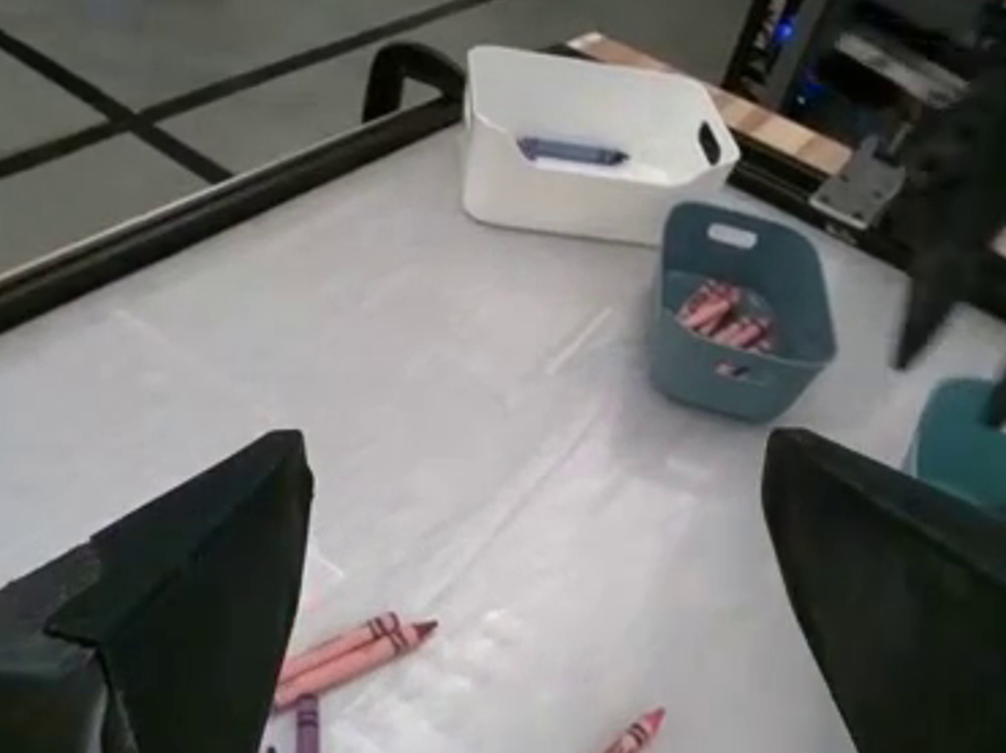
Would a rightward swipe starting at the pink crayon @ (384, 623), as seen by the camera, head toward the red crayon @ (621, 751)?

Yes.

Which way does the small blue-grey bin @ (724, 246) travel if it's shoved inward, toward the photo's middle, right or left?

Left.

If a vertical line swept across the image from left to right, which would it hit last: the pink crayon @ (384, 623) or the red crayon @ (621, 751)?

The red crayon.

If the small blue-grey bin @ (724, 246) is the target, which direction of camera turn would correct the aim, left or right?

Right.

